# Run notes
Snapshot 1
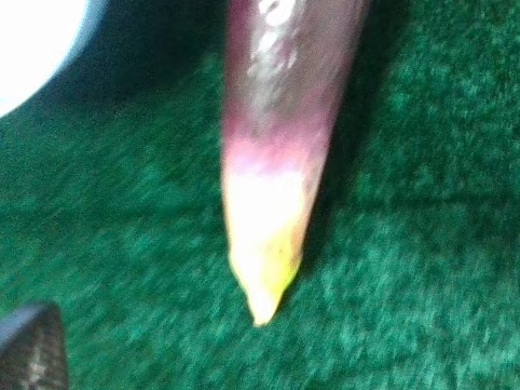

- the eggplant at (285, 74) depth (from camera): 8.3 in.
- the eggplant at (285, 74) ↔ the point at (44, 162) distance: 4.2 in.
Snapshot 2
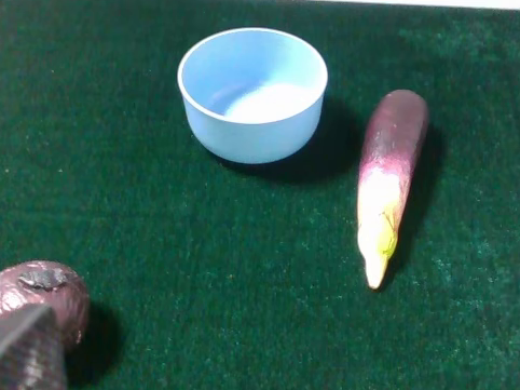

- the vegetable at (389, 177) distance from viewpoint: 18.3 in.
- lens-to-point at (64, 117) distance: 21.8 in.
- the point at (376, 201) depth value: 18.0 in.
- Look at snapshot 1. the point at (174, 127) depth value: 10.1 in.
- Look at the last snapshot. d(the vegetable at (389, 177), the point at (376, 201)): 0.8 in.
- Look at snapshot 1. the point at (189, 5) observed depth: 9.4 in.
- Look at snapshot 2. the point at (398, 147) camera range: 18.9 in.
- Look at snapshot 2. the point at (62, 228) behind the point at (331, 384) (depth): 3.0 in.
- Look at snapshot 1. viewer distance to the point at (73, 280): 10.9 in.
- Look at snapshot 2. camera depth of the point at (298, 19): 25.4 in.
